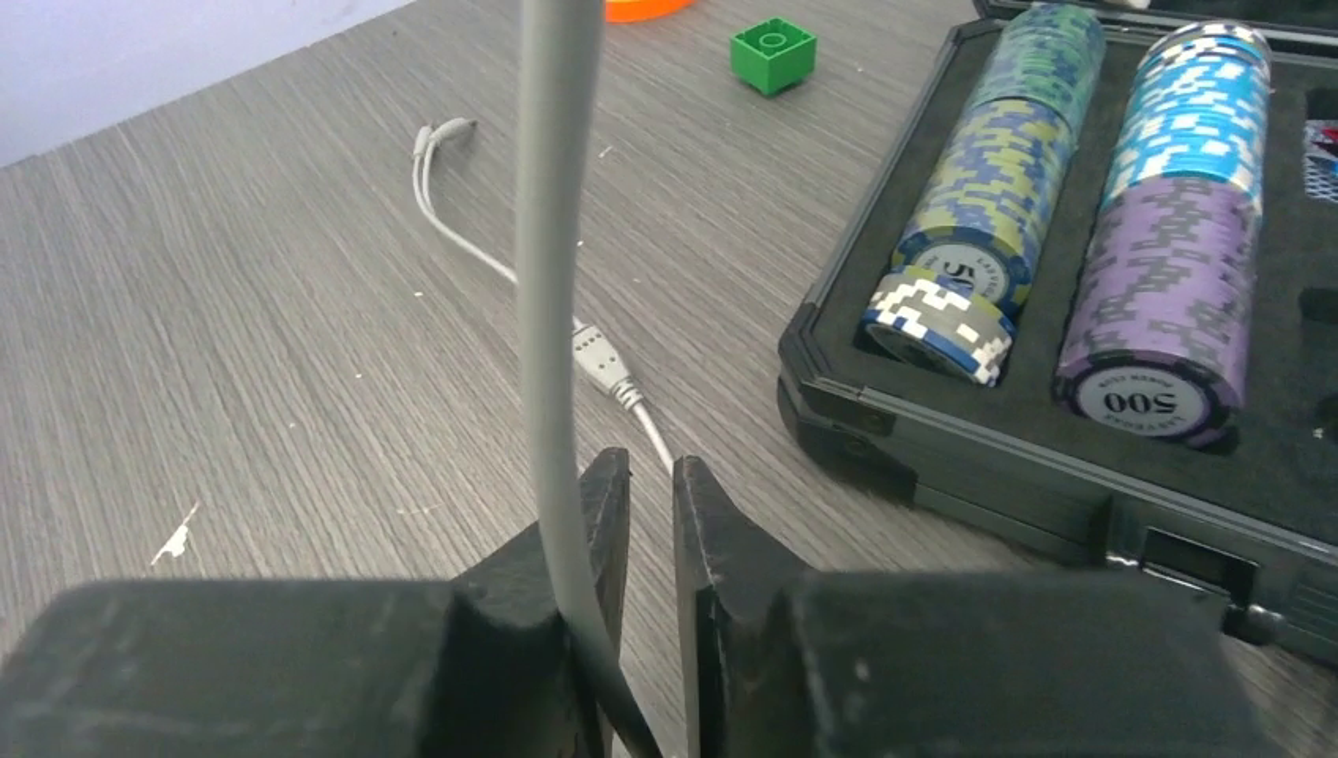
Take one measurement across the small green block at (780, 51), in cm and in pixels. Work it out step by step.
Physical size ≈ 4.2 cm
Edge pixels: (737, 75), (812, 34)
Size in the image = √((812 − 737)² + (75 − 34)²) = 85 px
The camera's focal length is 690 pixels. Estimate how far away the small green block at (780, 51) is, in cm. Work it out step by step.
Distance = focal length × physical size ÷ size in the image = 690 × 4.2 ÷ 85 = 34.1 cm
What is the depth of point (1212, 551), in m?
0.15
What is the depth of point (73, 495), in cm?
24.8
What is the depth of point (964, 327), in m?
0.17
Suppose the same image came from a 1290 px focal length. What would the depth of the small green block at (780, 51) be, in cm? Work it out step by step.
Distance = focal length × physical size ÷ size in the image = 1290 × 4.2 ÷ 85 = 63.7 cm
